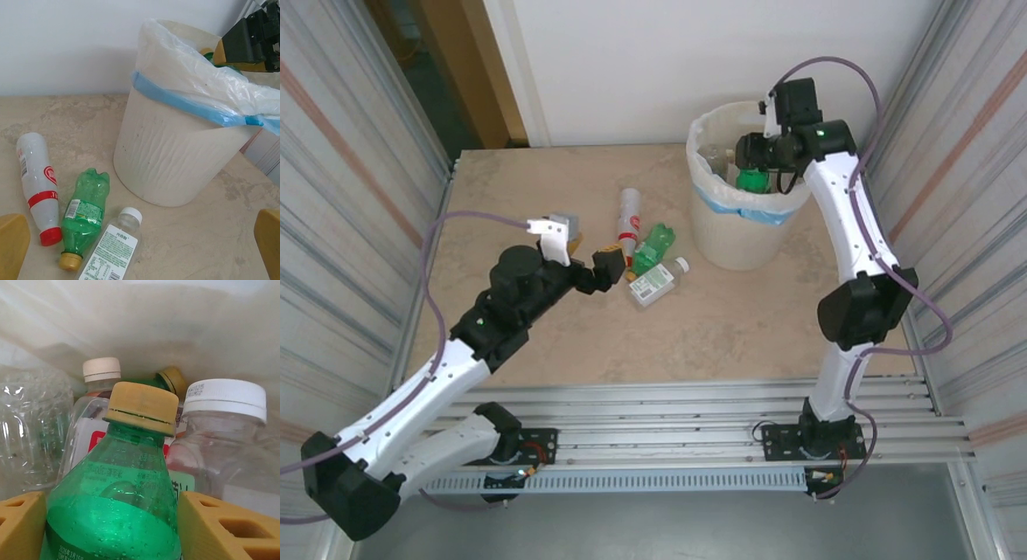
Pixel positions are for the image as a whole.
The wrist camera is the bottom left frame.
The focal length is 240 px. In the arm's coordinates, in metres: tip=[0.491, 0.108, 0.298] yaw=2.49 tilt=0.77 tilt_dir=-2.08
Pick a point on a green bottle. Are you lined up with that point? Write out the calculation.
Green bottle: pixel (118, 497)
Going straight down, the gripper lands at: (112, 503)
Error right in the image ≈ 0.003 m
Error up in the image ≈ 0.002 m
Image right, in the arm's axes = (cos(yaw), sin(yaw)) = (cos(2.49), sin(2.49)) = (-0.795, 0.606)
Image up, in the arm's axes = (-sin(yaw), cos(yaw)) = (-0.606, -0.795)
Move = error right × image right + error up × image up = 0.003 × (-0.795, 0.606) + 0.002 × (-0.606, -0.795) = (-0.004, 0.000) m
Target = tip + move = (0.491, 0.108) + (-0.004, 0.000) = (0.487, 0.108) m
Length of the move = √((-0.004)² + 0.000²) = 0.004 m
Lined up (within 0.02 m)? 0.004 < 0.02, so yes
